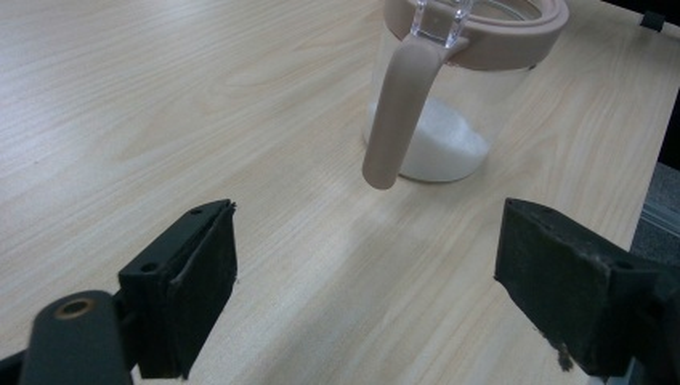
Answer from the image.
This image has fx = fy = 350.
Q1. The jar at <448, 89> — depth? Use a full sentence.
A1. Measured from the camera, the jar at <448, 89> is 6.2 in away.

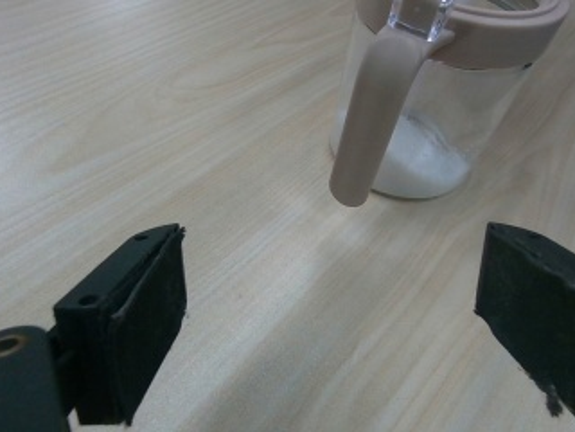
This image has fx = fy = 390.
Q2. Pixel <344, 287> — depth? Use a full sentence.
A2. Measured from the camera, pixel <344, 287> is 6.5 in away.

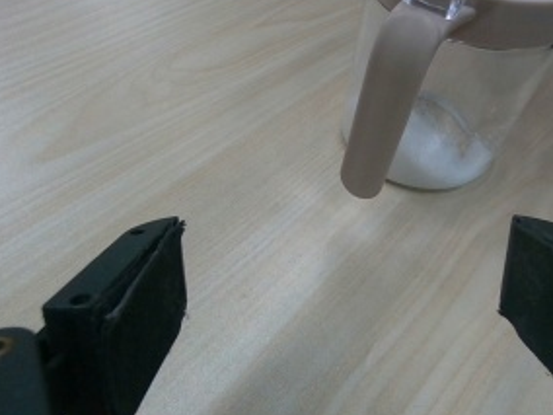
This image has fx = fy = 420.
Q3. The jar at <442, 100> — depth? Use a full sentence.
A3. Measured from the camera, the jar at <442, 100> is 6.2 in away.

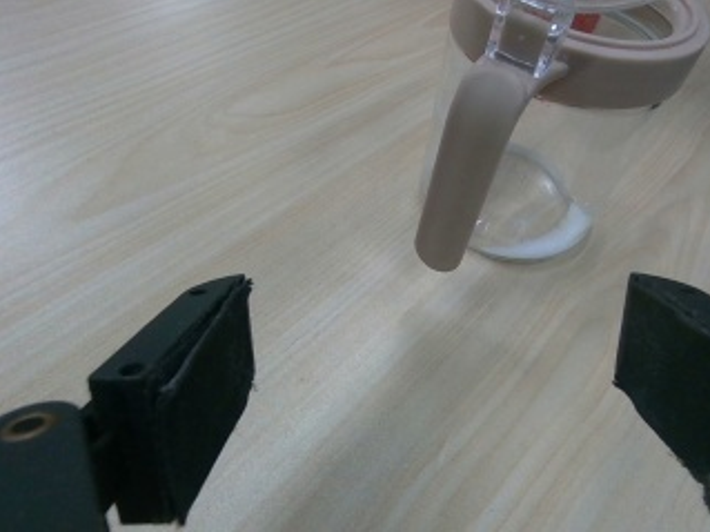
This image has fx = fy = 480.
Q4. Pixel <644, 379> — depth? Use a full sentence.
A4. Measured from the camera, pixel <644, 379> is 3.3 in away.

